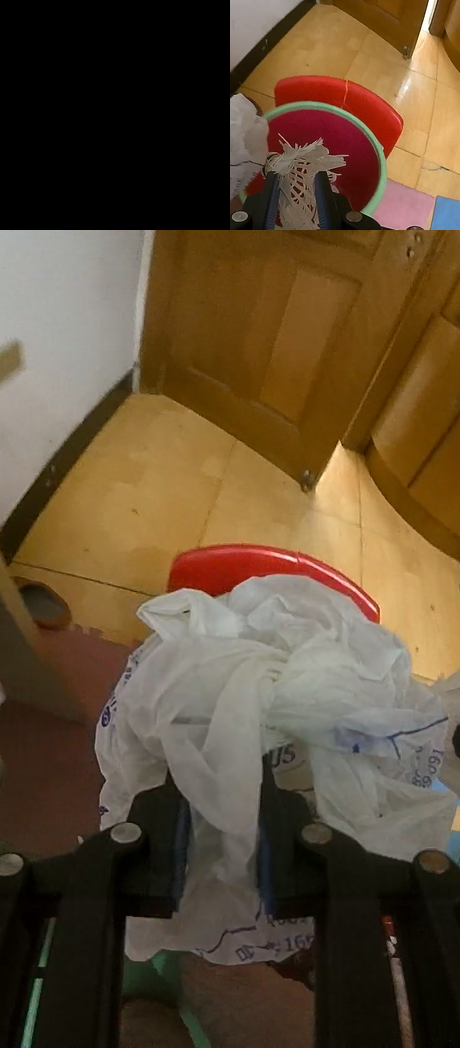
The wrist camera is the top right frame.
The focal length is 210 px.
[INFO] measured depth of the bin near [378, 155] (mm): 330
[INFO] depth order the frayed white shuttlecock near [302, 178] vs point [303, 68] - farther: point [303, 68]
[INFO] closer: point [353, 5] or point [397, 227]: point [397, 227]
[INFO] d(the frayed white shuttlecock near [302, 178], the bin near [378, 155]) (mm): 216
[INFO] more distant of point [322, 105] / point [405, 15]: point [405, 15]
